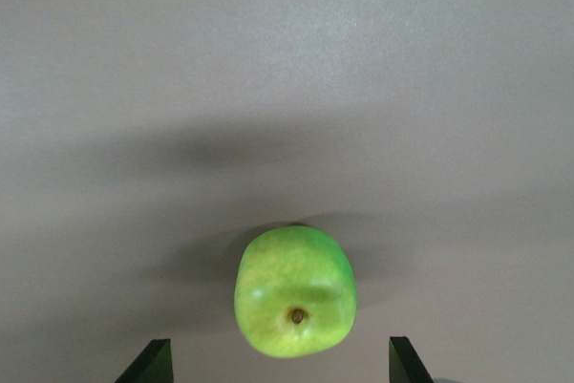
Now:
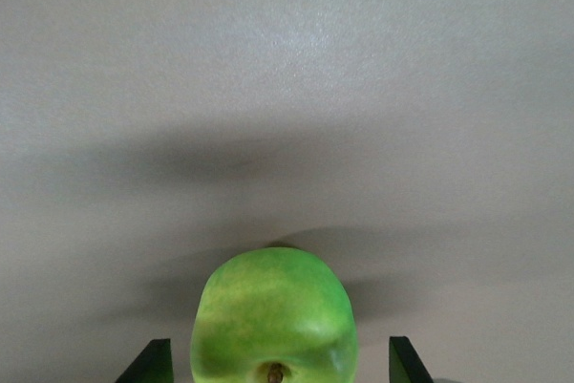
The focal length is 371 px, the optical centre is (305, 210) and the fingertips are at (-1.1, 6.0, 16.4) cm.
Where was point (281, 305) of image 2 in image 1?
[304, 264]
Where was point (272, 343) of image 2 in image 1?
[297, 291]
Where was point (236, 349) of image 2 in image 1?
[271, 294]
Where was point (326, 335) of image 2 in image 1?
[335, 288]
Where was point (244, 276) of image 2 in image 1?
[276, 244]
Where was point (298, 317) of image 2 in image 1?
[316, 274]
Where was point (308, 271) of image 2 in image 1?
[323, 243]
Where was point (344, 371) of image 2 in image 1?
[347, 314]
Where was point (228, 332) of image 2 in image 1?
[266, 283]
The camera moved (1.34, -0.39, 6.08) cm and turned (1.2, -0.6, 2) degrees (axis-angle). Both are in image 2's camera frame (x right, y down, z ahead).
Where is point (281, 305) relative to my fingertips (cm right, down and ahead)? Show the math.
Same point in image 1: (304, 264)
Lens distortion: small
Without the rotation = (304, 264) rotated by (-1.2, 0.6, -2) degrees = (310, 272)
Parallax in y = 272 - 305 = -33 px
Pixels from centre = 272 - 210 = 62 px
Depth = (focal length × move down - pixels from centre × move ahead) / parallax = (371 × (-0.39) - 62 × 6.08) / (-33) = (-144.69 - 376.96) / (-33) = -521.65 / (-33) = 15.8 cm
Right of the camera = (x - centre x) × depth / focal length = (281 - 305) × 15.8 / 371 = -1.0 cm
Down from the camera = (y - centre y) × depth / focal length = (305 - 210) × 15.8 / 371 = 4.0 cm
Offset = (right, down, depth) - fingertips = (-1.0, 4.0, 15.8) - (-1.1, 6.0, 16.4) = (0.1, -2.0, -0.6) cm
Would the fingertips close on that exact spot? no
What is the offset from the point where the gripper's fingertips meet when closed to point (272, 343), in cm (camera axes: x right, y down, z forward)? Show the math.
Same point in image 1: (297, 291)
Lens distortion: small
Without the rotation = (297, 291) rotated by (-1.2, 0.6, -2) degrees = (304, 299)
Parallax in y = 299 - 343 = -44 px
Pixels from centre = 299 - 210 = 89 px
Depth = (focal length × move down - pixels from centre × move ahead) / parallax = (371 × (-0.39) - 89 × 6.08) / (-44) = (-144.69 - 541.12) / (-44) = -685.81 / (-44) = 15.6 cm
Right of the camera = (x - centre x) × depth / focal length = (272 - 305) × 15.6 / 371 = -1.4 cm
Down from the camera = (y - centre y) × depth / focal length = (343 - 210) × 15.6 / 371 = 5.6 cm
Offset = (right, down, depth) - fingertips = (-1.4, 5.6, 15.6) - (-1.1, 6.0, 16.4) = (-0.3, -0.4, -0.8) cm
Would the fingertips close on that exact spot? yes
